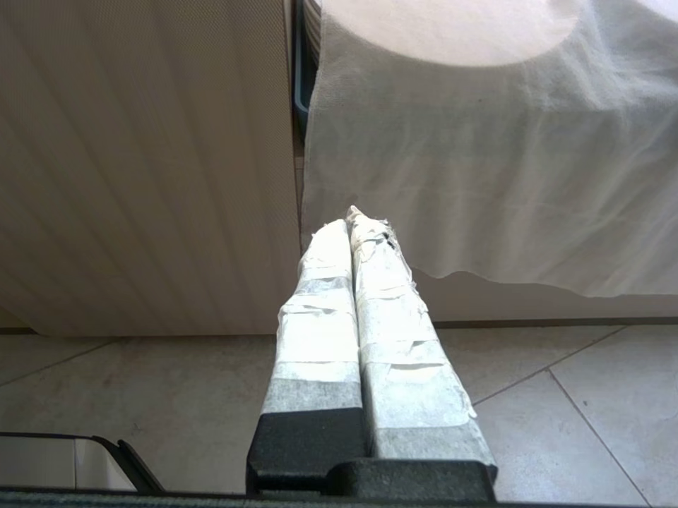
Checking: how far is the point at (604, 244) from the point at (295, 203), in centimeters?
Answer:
33 cm
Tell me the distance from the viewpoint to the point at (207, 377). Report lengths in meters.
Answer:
0.69 m
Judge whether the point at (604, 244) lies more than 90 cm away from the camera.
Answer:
no
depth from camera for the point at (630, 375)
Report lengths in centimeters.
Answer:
72 cm
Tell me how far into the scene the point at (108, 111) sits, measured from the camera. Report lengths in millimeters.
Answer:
309 mm
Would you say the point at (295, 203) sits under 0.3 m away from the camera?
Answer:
no
